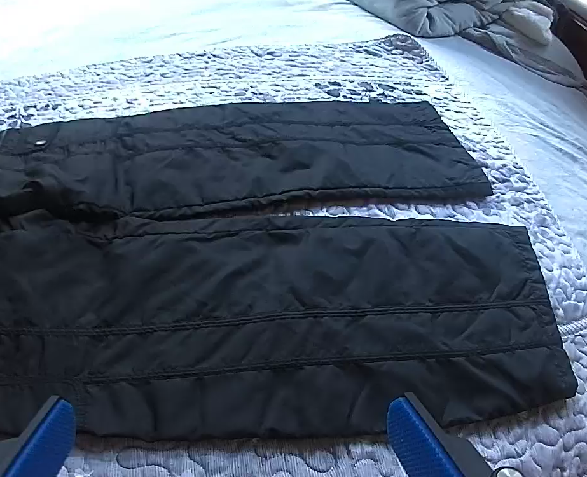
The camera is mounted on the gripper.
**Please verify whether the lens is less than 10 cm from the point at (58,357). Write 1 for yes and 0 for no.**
0

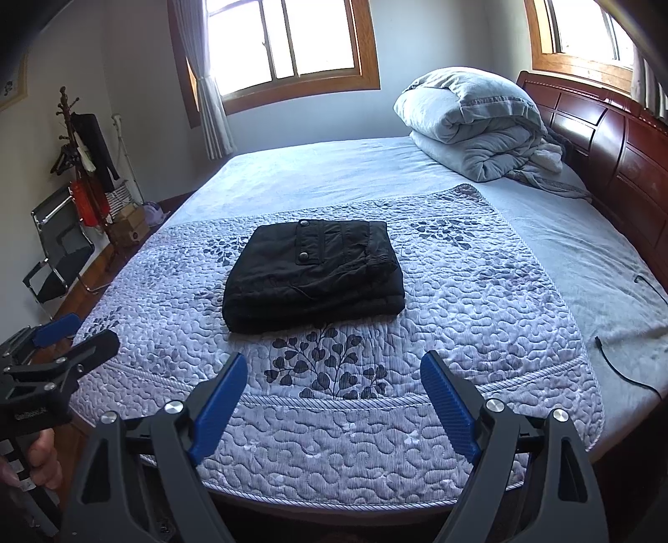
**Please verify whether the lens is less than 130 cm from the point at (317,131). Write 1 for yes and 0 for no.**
0

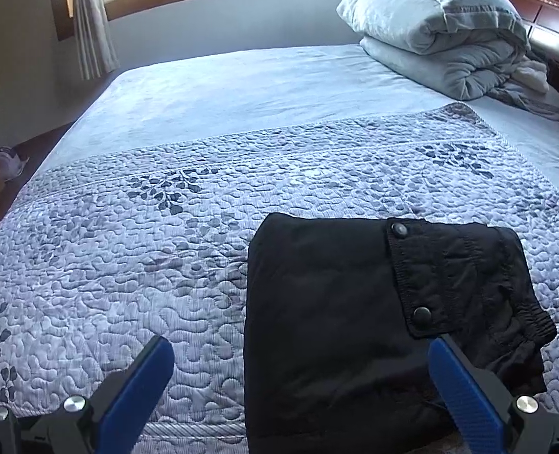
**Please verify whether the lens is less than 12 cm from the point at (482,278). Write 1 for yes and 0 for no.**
0

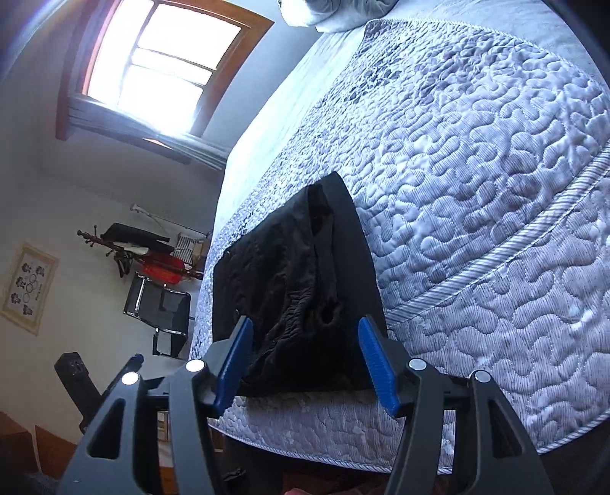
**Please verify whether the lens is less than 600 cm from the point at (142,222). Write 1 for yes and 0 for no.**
1

